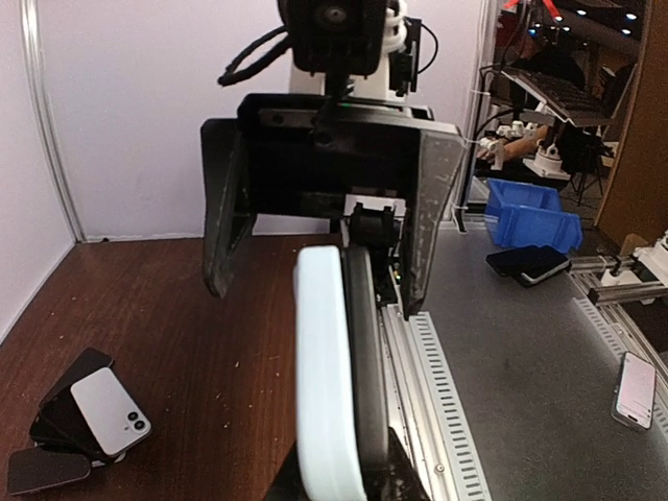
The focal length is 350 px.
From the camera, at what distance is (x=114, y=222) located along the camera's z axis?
2.613 feet

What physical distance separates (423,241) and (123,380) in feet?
1.682

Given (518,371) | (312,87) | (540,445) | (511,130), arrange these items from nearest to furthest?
(312,87) < (540,445) < (518,371) < (511,130)

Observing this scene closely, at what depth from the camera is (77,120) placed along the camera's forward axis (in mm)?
630

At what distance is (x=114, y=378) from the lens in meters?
0.399

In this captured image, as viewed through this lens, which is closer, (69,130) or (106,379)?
(106,379)

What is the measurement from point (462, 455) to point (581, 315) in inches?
15.92

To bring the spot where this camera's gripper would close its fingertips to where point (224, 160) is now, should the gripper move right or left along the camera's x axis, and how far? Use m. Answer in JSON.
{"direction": "left", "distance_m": 0.053}

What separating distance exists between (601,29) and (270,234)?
193.39 inches

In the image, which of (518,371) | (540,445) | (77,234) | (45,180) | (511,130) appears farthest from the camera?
(511,130)

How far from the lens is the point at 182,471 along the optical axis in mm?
344

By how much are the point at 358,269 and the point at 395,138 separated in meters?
0.093

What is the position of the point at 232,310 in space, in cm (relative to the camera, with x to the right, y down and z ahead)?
(-19.3, 8.5, 58.4)

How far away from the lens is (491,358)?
50.5 cm

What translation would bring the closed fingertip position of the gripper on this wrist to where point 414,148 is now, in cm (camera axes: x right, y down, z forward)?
(3.2, -10.5, 6.3)

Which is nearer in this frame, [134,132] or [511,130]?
[134,132]

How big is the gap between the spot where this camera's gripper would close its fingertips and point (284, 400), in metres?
0.385

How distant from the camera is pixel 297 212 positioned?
0.199 meters

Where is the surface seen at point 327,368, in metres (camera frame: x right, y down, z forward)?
(-0.003, 0.022, 0.069)

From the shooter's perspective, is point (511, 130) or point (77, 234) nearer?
point (77, 234)

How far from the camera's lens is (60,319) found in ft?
1.723

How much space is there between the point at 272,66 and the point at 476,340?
640 millimetres

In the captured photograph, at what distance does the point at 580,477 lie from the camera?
1.070 ft

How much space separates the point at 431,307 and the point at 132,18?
0.846 m

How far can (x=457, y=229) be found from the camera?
2.730 feet

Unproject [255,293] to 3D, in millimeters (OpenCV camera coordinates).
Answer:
(-160, 58, 620)

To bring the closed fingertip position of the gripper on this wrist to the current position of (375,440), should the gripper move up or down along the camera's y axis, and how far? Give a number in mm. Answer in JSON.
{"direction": "up", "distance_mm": 19}
